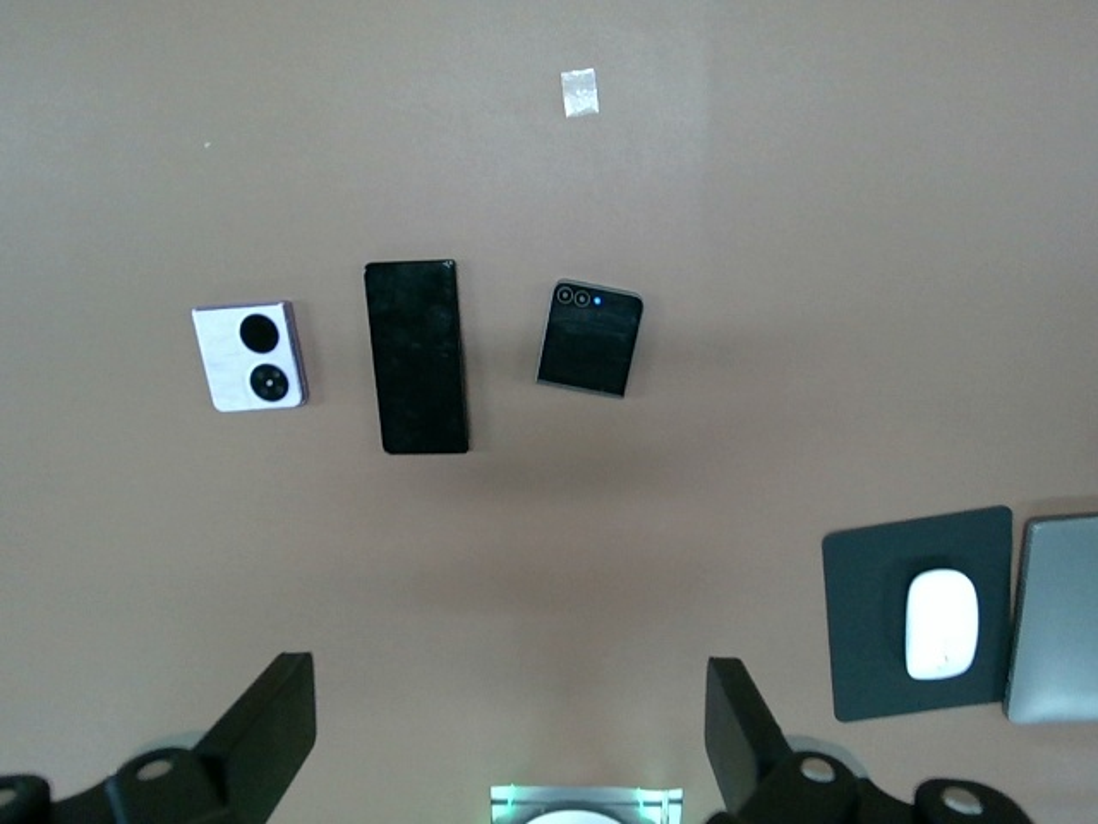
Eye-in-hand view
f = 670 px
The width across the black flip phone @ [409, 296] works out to 2.8 in.
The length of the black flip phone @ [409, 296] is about 6.1 in.
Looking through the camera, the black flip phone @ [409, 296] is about 20.3 in away.
